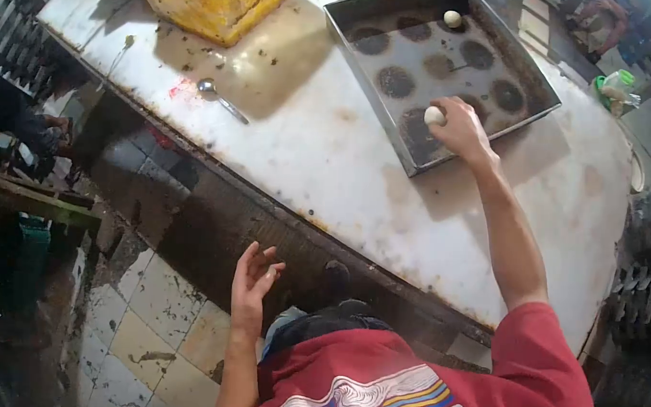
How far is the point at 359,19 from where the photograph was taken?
0.590 metres

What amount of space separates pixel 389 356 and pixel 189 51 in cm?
75.8

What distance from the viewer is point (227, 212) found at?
1424 millimetres

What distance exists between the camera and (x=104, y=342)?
1.365m

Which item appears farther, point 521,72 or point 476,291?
point 521,72

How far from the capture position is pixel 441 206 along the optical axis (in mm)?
517

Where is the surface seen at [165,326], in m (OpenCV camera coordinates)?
(-0.895, 0.704, 1.382)

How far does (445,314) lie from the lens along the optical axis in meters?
0.499

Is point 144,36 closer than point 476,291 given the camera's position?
No

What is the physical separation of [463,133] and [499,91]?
0.982 feet

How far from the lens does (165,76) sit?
57.5 cm

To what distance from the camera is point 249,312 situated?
385mm

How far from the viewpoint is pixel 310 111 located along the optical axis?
0.557 meters

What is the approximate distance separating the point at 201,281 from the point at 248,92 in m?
1.160

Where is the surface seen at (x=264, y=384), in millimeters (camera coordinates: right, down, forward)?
(-105, 311, 428)

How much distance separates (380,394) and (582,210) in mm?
604

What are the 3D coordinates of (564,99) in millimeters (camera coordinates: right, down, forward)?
(624, -260, 544)

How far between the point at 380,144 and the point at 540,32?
90.39 inches

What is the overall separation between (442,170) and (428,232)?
123 millimetres

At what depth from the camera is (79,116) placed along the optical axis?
171.8 cm
